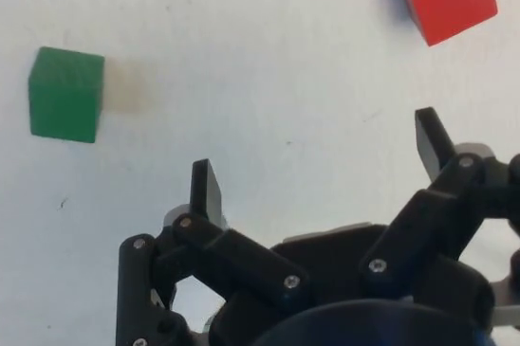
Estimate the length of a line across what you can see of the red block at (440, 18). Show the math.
True size ≈ 4.9 cm
Edge pixels: (414, 18), (488, 18)
Size in the image = 488 − 414 = 74 px
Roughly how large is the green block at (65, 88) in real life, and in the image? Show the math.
True size ≈ 6.7 cm
Edge pixels: (59, 137), (70, 51)
Size in the image = √((70 − 59)² + (137 − 51)²) = 87 px
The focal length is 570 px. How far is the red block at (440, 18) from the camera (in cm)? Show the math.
Distance from the camera = focal length × true size ÷ size in the image = 570 × 4.9 ÷ 74 = 37.7 cm
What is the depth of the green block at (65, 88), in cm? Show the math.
Distance from the camera = focal length × true size ÷ size in the image = 570 × 6.7 ÷ 87 = 43.9 cm
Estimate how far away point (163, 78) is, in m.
0.471
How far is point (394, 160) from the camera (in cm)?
54.0
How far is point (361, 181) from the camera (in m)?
0.557
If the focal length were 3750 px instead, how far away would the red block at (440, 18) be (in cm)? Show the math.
Distance from the camera = focal length × true size ÷ size in the image = 3750 × 4.9 ÷ 74 = 248.3 cm
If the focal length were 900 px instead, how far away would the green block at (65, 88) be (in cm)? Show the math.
Distance from the camera = focal length × true size ÷ size in the image = 900 × 6.7 ÷ 87 = 69.3 cm
